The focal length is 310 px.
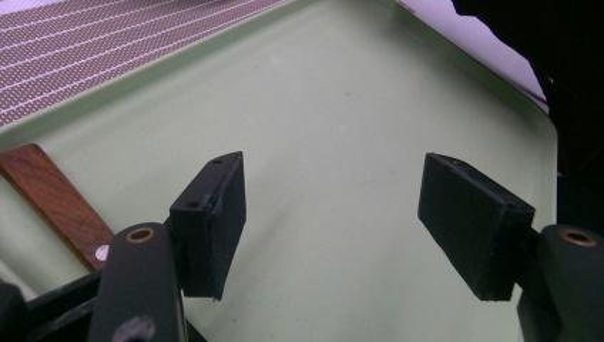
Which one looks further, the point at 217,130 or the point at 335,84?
the point at 335,84

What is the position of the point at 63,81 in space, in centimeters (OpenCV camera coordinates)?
(-12.9, -4.8, 16.6)

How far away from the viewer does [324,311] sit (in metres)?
0.146

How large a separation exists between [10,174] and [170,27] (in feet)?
0.465

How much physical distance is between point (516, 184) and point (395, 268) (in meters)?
0.156

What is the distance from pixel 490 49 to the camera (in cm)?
39.3

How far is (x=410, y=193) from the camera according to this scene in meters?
0.207

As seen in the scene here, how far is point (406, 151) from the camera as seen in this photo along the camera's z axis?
22.8 centimetres

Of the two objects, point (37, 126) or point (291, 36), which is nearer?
point (37, 126)

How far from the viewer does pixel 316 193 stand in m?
0.180

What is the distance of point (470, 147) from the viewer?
0.854ft

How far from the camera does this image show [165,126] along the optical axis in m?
0.169

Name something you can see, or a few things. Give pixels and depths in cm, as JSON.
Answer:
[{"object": "brown handle", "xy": [60, 204], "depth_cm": 12.2}]

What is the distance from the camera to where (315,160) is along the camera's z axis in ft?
0.635

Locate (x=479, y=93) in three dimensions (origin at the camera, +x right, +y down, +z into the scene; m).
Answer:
(0.181, -0.080, 0.314)

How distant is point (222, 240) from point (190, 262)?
10 mm

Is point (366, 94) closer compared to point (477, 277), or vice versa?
point (477, 277)

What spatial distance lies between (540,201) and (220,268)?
0.876 feet
